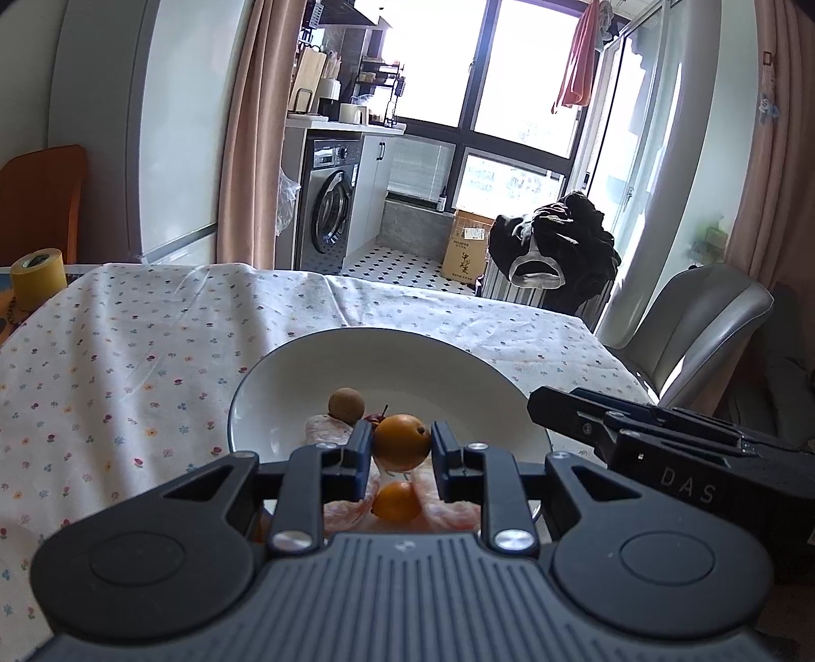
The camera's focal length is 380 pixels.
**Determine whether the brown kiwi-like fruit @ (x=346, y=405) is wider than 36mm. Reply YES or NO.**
NO.

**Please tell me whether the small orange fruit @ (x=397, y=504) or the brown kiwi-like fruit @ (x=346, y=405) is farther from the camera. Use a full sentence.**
Given the small orange fruit @ (x=397, y=504) and the brown kiwi-like fruit @ (x=346, y=405), the farther one from the lens is the brown kiwi-like fruit.

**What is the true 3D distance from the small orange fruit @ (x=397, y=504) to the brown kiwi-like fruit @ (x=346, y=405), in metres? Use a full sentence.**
The direct distance between the small orange fruit @ (x=397, y=504) and the brown kiwi-like fruit @ (x=346, y=405) works out to 0.082m.

